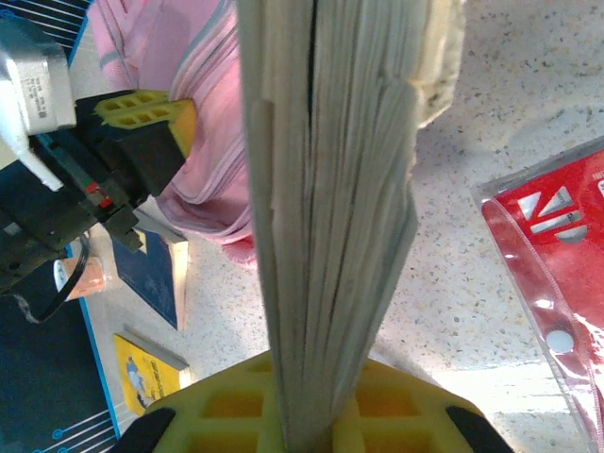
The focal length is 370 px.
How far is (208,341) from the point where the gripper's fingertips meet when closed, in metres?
0.400

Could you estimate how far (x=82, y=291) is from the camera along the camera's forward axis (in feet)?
2.122

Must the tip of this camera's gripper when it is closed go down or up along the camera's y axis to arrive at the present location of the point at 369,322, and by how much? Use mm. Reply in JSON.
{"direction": "up", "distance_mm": 20}

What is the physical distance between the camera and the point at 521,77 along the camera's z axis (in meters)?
0.202

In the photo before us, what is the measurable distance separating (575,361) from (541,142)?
0.119 m

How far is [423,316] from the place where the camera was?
0.261 m

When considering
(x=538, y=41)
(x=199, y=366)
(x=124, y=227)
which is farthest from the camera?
(x=199, y=366)

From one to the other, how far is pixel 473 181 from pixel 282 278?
0.205 m

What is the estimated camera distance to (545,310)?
20.2cm

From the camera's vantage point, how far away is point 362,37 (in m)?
0.050

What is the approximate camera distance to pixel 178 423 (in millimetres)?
60

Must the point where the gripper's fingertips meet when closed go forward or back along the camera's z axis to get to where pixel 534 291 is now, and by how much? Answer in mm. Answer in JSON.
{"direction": "forward", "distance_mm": 111}

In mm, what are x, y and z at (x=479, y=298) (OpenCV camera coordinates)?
(112, 43, 233)

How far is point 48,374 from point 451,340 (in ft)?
2.749

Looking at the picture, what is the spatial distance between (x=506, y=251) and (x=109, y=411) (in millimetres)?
895

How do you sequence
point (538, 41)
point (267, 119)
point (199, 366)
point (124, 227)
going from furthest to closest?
point (199, 366), point (124, 227), point (538, 41), point (267, 119)

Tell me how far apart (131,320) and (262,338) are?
337mm

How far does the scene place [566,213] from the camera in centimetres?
18.9

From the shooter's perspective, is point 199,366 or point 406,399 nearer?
point 406,399

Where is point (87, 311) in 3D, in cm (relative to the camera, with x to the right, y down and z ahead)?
(-47.9, 18.1, 81.2)

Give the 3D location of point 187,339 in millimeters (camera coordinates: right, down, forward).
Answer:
(-156, 147, 496)

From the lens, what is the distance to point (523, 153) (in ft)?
0.676

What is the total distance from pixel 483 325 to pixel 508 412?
0.057 metres

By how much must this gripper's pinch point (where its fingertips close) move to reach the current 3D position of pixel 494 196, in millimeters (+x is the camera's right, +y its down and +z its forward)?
(109, -54, 119)

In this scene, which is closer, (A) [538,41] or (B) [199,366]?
(A) [538,41]

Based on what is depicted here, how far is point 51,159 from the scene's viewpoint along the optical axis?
0.700 ft

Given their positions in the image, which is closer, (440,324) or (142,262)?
(440,324)
